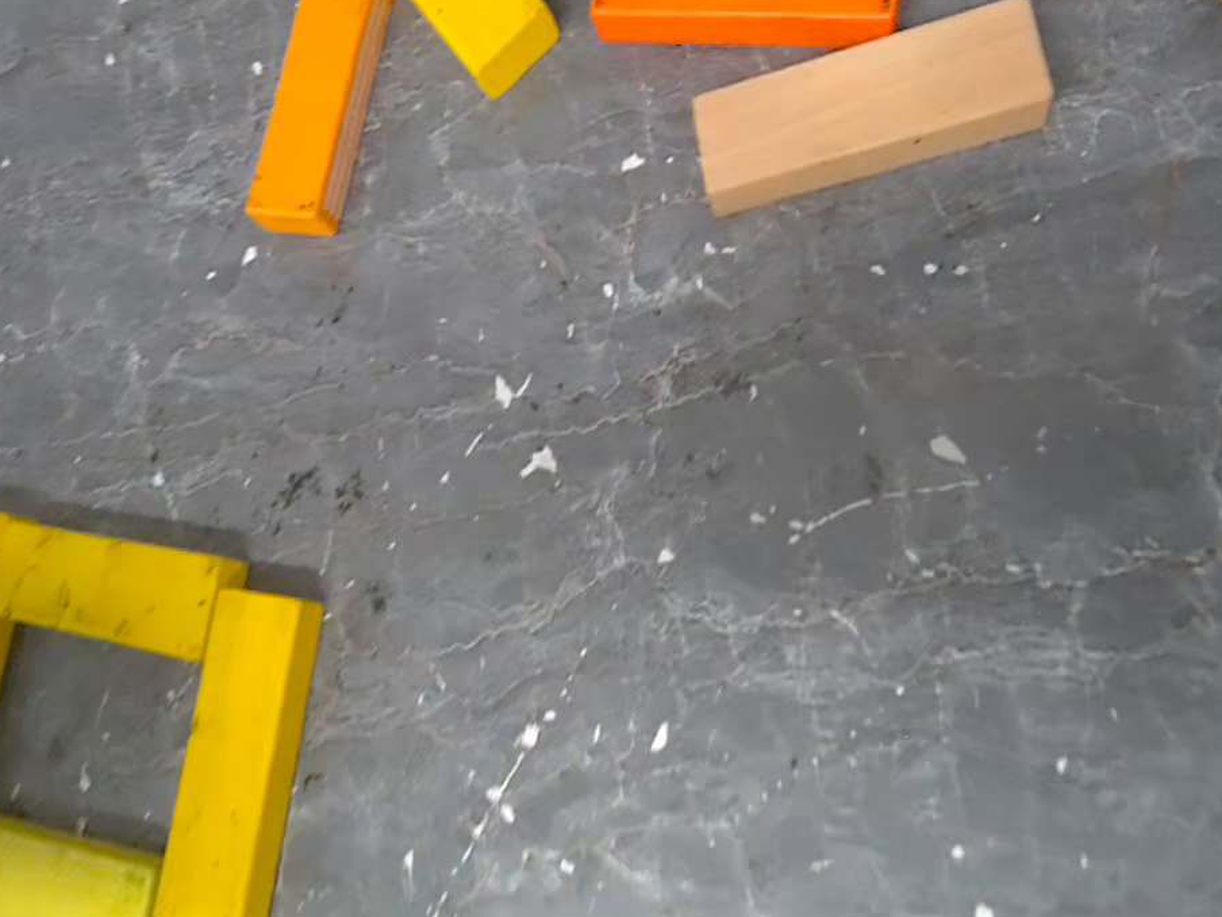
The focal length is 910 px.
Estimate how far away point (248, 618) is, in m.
0.268
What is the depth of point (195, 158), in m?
0.330
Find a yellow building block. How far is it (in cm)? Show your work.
Position in the image: (241, 759)
Endpoints: (184, 758), (293, 779)
Span in pixels = √((293 - 184)² + (779 - 758)²) = 111 px
Real span ≈ 3.3 cm
Depth = focal length × real span / span in pixels = 910 × 3.3 / 111 = 27.1 cm
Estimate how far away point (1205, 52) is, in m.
0.233
